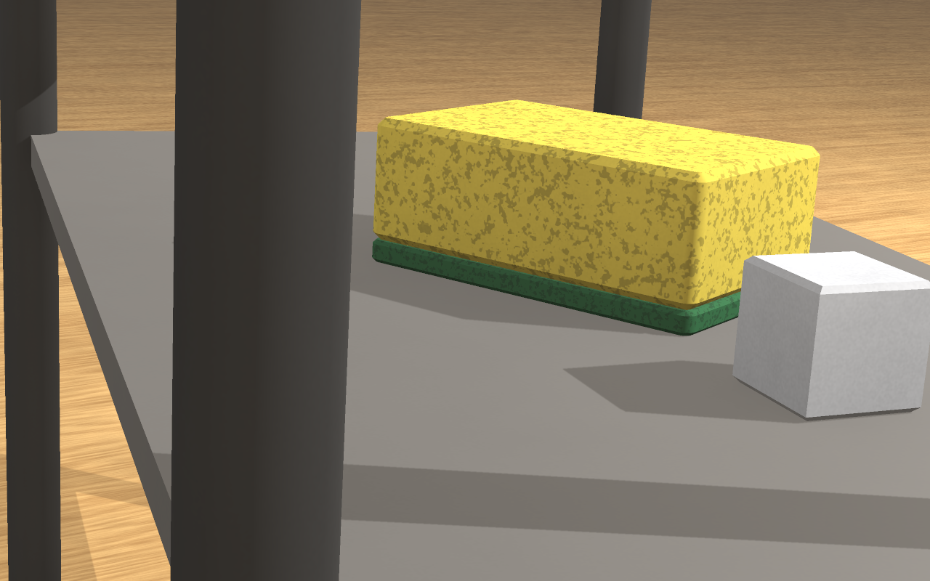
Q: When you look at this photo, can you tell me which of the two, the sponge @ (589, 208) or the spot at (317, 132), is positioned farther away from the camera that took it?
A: The sponge @ (589, 208).
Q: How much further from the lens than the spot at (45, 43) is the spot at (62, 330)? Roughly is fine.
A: About 19 in.
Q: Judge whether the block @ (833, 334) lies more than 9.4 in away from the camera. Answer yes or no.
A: Yes.
